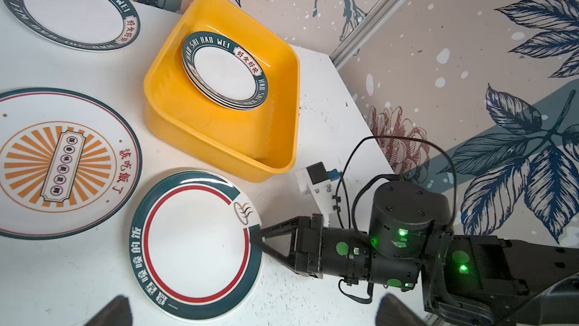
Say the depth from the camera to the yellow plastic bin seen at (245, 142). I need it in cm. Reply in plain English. The distance from the camera to the yellow plastic bin seen at (245, 142) is 47.4 cm.
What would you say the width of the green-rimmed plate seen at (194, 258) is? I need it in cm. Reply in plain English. Measured across, the green-rimmed plate seen at (194, 258) comes to 16.2 cm.
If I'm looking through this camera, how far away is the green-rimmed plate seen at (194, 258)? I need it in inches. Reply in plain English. Looking through the camera, the green-rimmed plate seen at (194, 258) is about 13.1 in away.
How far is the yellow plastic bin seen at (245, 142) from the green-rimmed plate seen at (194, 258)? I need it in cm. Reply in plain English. The estimated distance from the green-rimmed plate seen at (194, 258) to the yellow plastic bin seen at (245, 142) is 21.5 cm.
